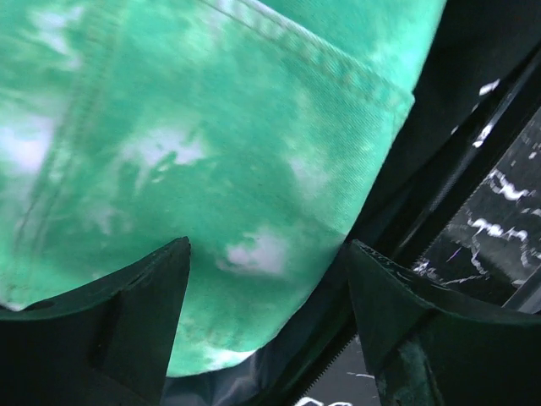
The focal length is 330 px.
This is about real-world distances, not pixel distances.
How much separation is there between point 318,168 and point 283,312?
7.2 cm

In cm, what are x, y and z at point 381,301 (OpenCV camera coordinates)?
(3.4, 3.0, 10.2)

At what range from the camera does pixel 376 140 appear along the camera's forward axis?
0.397 feet

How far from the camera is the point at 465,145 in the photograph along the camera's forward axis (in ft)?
0.402

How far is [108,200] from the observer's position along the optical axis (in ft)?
0.458

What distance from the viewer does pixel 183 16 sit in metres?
0.116

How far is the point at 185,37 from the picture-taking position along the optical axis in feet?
0.386

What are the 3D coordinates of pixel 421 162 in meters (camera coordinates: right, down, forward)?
(0.060, -0.017, 0.132)

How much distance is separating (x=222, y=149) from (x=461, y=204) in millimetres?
96

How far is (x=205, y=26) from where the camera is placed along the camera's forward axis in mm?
116

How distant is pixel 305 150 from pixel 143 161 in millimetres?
66

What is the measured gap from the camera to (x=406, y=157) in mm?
133

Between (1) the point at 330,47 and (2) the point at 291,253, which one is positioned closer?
(1) the point at 330,47

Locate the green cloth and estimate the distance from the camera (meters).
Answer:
(211, 144), 0.129 meters

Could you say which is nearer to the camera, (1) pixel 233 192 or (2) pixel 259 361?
(1) pixel 233 192

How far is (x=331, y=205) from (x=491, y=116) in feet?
0.216

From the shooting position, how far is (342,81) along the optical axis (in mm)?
114
